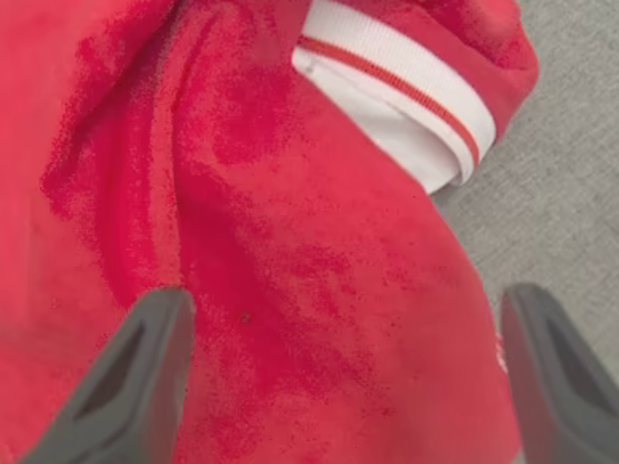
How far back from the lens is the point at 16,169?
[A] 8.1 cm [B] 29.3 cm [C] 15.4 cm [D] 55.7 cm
[C] 15.4 cm
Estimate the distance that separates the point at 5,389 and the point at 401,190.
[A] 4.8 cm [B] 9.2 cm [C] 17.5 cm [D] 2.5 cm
[B] 9.2 cm
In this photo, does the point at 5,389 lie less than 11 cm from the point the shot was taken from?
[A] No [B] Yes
[A] No
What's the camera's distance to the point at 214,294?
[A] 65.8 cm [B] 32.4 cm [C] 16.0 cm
[C] 16.0 cm
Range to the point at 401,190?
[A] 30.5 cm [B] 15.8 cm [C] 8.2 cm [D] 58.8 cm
[B] 15.8 cm
